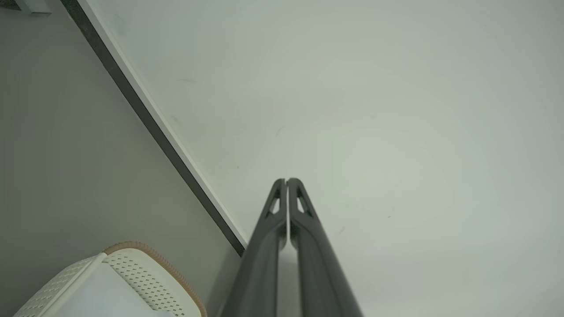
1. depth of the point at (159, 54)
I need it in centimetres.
52.7 centimetres.
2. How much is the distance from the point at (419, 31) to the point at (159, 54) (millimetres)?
607 millimetres.
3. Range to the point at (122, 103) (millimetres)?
575 millimetres.
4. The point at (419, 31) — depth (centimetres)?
44.6 centimetres.
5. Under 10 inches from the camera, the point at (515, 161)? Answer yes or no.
No.
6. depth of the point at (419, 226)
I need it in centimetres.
70.5 centimetres.
